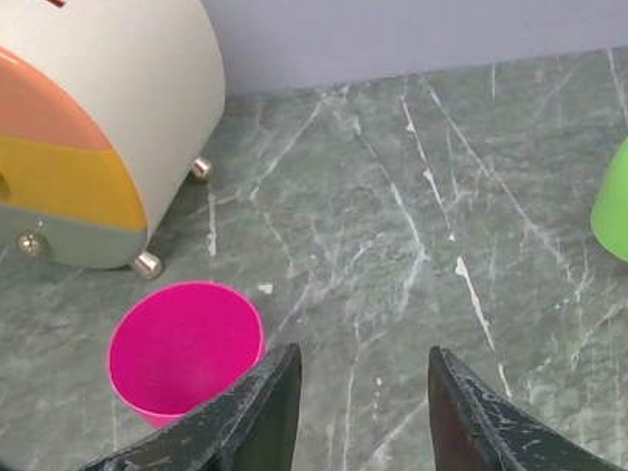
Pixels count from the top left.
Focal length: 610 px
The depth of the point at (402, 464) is 17.4 inches.
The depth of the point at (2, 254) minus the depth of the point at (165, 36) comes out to 5.0 inches.
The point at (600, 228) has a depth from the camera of 16.4 inches.
